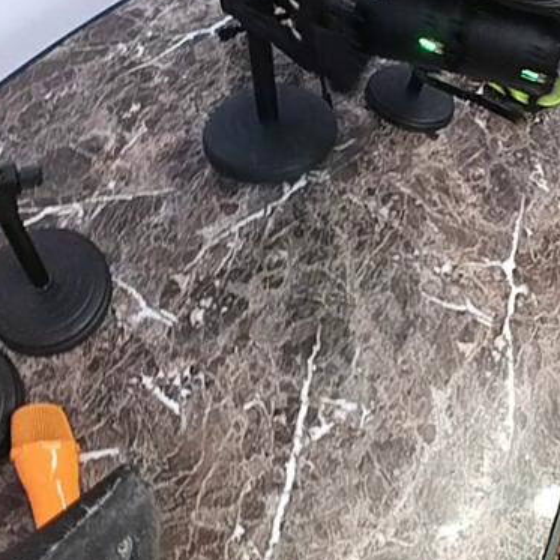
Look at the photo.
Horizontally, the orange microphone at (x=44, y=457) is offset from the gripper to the left.
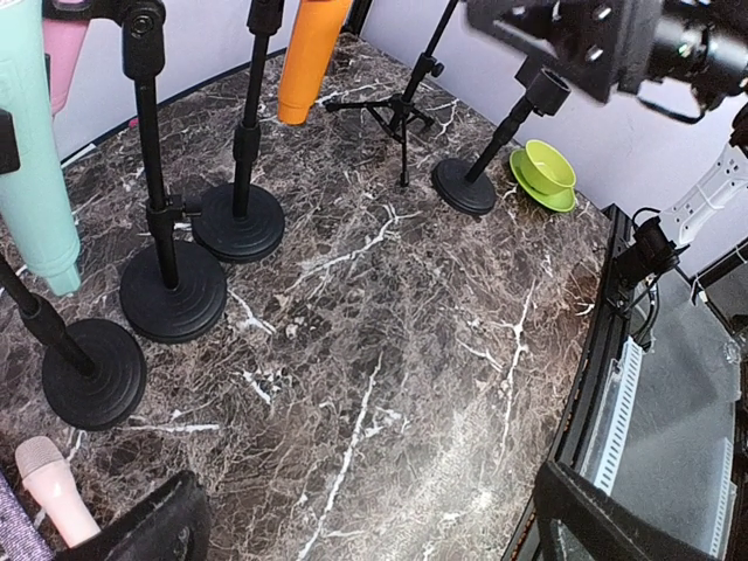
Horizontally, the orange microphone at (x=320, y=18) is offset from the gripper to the left.
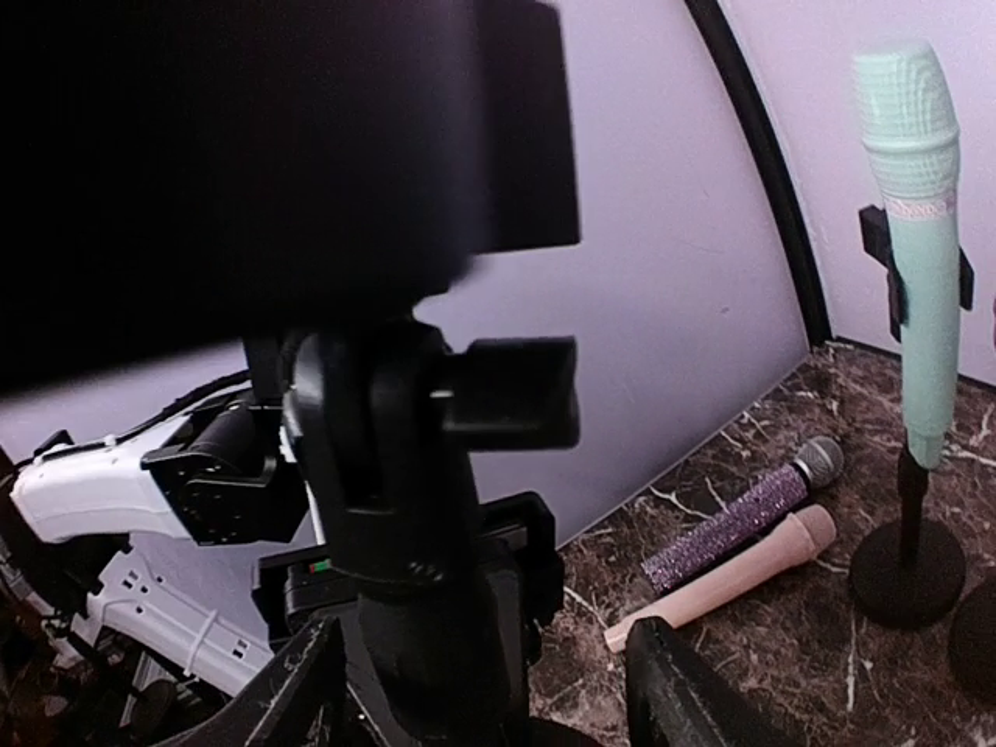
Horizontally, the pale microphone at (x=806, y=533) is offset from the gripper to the right.
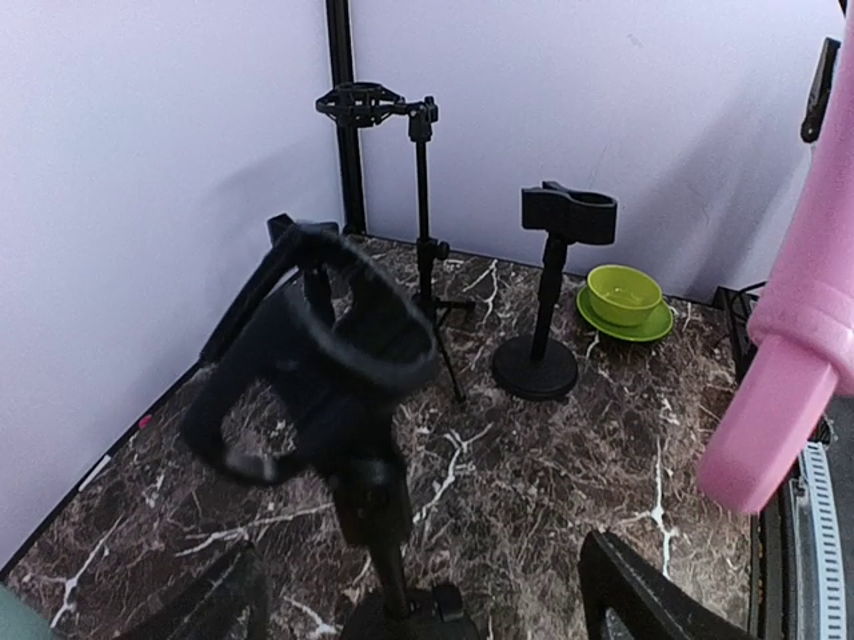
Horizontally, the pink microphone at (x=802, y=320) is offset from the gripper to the right.
